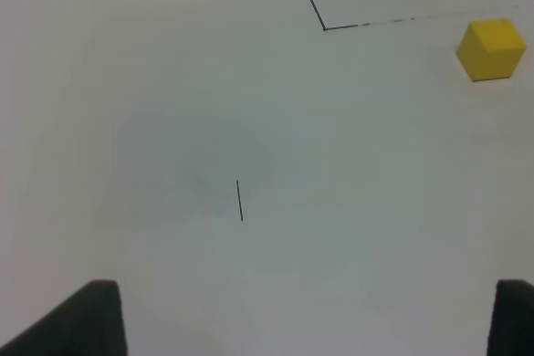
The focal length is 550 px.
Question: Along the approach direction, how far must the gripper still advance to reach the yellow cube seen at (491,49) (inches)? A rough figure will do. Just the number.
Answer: 15

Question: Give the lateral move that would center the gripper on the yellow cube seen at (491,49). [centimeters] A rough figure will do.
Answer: 17 right

